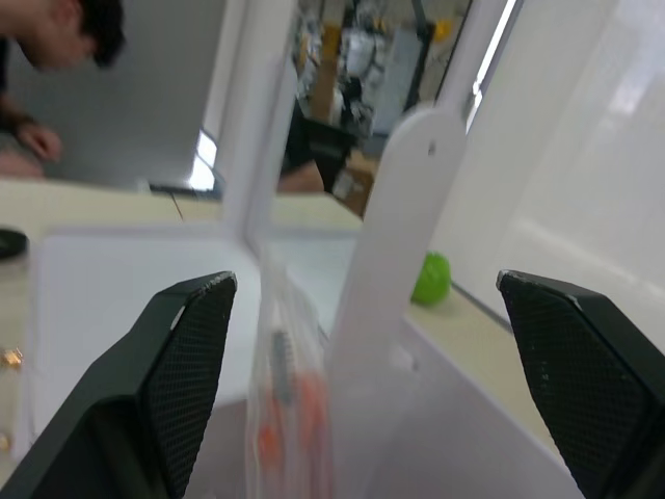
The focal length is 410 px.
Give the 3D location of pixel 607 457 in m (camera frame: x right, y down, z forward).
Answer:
(0.045, 0.034, 0.065)

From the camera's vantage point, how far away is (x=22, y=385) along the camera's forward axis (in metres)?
0.151

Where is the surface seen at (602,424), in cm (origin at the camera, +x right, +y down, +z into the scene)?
(4.4, 3.0, 6.6)

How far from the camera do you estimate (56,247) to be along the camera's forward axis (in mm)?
235

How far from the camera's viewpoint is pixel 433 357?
0.205m

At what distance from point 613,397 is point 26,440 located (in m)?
0.162

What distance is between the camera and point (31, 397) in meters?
0.147

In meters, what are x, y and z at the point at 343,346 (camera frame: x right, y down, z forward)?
(0.005, 0.044, 0.176)

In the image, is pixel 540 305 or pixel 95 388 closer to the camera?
pixel 95 388

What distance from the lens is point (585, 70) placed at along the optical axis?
2.032 ft

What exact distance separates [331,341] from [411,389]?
0.065 m

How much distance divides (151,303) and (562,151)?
70.6 cm

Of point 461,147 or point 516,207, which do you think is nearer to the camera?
point 461,147

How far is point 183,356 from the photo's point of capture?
7.0cm

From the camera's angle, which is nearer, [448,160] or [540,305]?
[540,305]

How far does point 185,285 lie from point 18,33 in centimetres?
111.3

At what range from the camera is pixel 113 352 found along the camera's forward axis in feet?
0.209

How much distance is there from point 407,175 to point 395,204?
0.46 inches

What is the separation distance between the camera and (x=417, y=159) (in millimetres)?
150

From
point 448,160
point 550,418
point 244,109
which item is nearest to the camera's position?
point 550,418

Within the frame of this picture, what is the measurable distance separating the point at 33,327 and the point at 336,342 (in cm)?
13.2

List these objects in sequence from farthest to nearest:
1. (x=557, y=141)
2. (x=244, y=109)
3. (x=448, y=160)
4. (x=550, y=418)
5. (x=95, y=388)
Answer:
(x=557, y=141)
(x=244, y=109)
(x=448, y=160)
(x=550, y=418)
(x=95, y=388)

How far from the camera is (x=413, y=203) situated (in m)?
0.159
